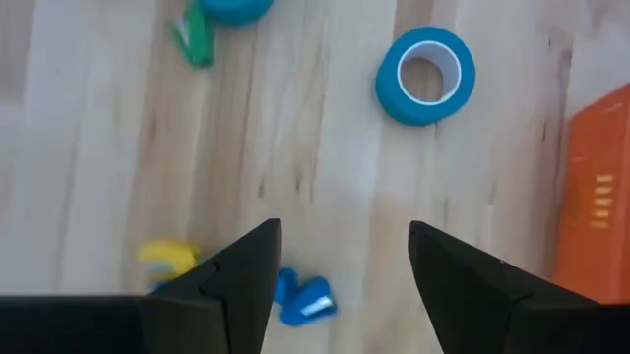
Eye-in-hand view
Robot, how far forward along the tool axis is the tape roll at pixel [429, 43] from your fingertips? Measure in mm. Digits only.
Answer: 130
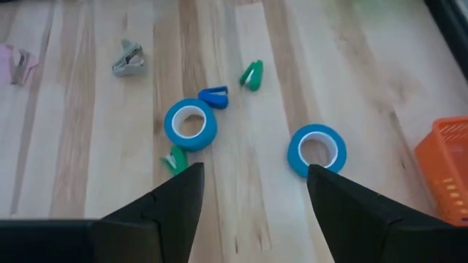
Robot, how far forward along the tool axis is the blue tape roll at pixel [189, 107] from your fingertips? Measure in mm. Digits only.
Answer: 189
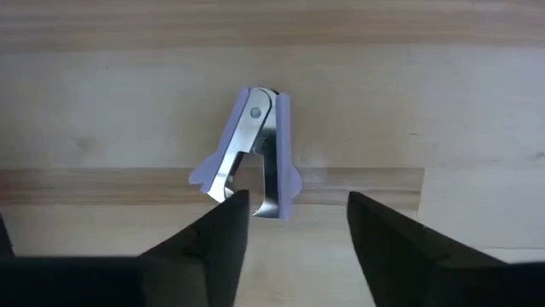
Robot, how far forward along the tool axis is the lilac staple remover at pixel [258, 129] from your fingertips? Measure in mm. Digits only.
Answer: 19
